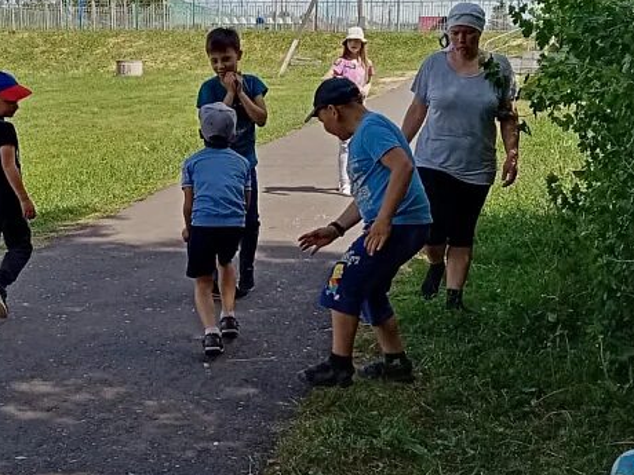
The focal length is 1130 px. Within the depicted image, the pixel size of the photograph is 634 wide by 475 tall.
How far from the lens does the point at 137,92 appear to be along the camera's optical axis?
32.3 m

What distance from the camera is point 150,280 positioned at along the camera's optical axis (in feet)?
27.7

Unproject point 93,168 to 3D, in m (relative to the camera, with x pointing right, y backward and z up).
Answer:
(-2.98, -14.87, 0.92)

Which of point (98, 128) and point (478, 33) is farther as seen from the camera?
point (98, 128)

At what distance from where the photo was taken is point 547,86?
624 cm

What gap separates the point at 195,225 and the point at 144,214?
5.22m

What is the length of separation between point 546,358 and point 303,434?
1602 millimetres

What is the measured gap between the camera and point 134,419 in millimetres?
5355

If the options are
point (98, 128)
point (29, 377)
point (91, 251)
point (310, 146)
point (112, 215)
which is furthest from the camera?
point (98, 128)

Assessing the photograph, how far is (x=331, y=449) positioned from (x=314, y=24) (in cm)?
4963

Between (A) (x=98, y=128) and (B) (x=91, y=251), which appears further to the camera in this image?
(A) (x=98, y=128)

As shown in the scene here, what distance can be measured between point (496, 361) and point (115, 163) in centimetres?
1020

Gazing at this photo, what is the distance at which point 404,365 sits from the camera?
232 inches

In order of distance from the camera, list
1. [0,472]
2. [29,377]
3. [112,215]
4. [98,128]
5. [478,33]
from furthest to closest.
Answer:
[98,128], [112,215], [478,33], [29,377], [0,472]

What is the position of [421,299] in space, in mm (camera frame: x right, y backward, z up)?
(672, -7571, -410)

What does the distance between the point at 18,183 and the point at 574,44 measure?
11.2 feet

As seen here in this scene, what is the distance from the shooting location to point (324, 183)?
45.4 feet

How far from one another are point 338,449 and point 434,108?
2958 mm

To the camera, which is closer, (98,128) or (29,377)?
(29,377)

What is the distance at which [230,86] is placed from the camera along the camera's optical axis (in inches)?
282

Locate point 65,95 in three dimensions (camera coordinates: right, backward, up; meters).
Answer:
(-7.22, -32.11, 4.10)

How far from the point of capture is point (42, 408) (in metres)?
5.47

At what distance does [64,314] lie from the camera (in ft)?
24.2
